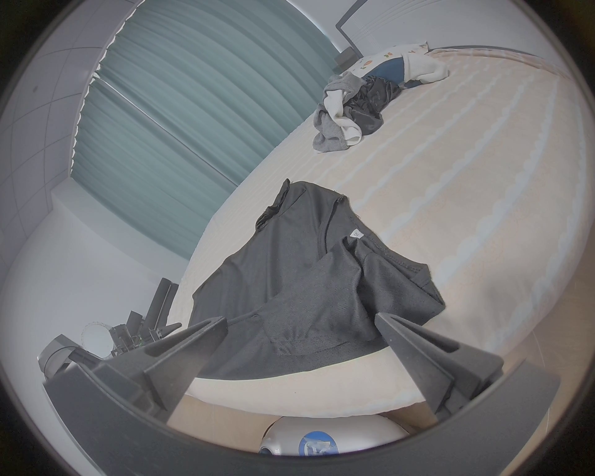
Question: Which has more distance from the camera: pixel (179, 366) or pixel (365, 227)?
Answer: Pixel (365, 227)

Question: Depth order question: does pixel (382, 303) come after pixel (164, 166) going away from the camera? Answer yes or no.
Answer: No

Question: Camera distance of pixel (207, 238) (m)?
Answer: 1.056 m

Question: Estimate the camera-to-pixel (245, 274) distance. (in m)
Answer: 0.344 m

